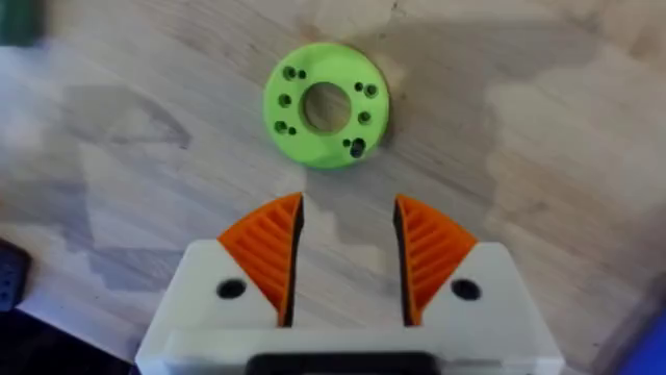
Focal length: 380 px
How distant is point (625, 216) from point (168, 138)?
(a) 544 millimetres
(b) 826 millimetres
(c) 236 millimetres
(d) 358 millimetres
(d) 358 millimetres
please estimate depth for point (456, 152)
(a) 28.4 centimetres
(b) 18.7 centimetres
(a) 28.4 centimetres
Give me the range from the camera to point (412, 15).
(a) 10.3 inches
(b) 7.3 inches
(a) 10.3 inches
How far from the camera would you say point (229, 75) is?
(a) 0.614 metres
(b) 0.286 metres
(b) 0.286 metres
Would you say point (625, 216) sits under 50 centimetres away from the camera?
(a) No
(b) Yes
(b) Yes
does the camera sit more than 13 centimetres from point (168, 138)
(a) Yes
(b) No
(a) Yes
